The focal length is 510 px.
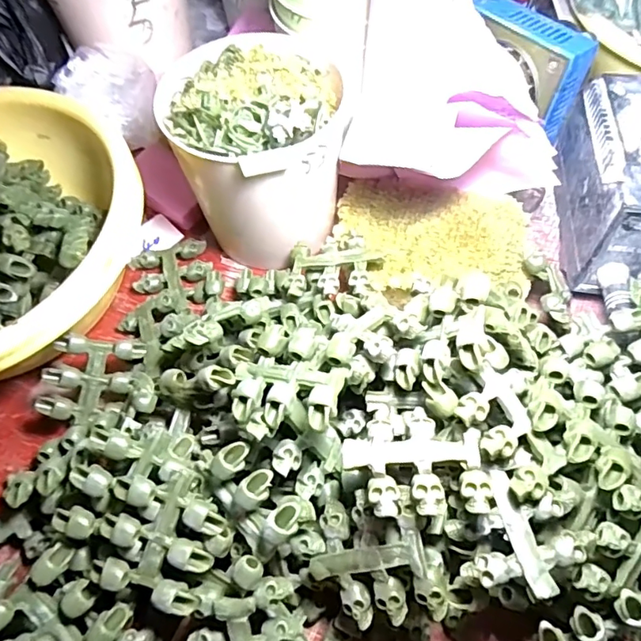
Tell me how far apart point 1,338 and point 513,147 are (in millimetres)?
320

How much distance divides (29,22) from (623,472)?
0.519 metres

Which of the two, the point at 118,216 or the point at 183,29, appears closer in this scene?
the point at 118,216

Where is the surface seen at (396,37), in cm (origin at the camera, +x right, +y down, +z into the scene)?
(4.6, -17.0, 30.9)

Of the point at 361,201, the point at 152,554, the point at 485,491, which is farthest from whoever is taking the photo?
the point at 361,201

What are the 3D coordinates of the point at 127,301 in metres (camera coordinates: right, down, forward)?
(-0.144, -0.014, 0.384)

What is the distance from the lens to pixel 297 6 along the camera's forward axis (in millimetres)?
323

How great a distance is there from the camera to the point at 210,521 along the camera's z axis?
247 mm

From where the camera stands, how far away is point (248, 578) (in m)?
0.240

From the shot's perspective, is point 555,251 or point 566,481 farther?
point 555,251

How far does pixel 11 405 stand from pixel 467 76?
0.367 m

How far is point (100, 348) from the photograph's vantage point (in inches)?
12.85

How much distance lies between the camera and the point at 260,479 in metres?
0.246

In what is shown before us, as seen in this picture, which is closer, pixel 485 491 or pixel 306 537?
pixel 485 491

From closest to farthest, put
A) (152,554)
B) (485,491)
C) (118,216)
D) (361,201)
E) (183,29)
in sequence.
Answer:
(485,491) → (152,554) → (118,216) → (361,201) → (183,29)

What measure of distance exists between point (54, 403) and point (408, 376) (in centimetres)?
21.3

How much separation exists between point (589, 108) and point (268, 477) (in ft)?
1.090

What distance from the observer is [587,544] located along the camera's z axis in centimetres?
21.8

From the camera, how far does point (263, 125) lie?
300 mm

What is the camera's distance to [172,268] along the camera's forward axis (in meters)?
0.381

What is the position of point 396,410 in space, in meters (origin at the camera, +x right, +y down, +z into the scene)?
(0.042, 0.050, 0.284)

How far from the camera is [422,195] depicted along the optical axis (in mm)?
371

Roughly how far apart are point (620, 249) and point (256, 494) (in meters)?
0.265
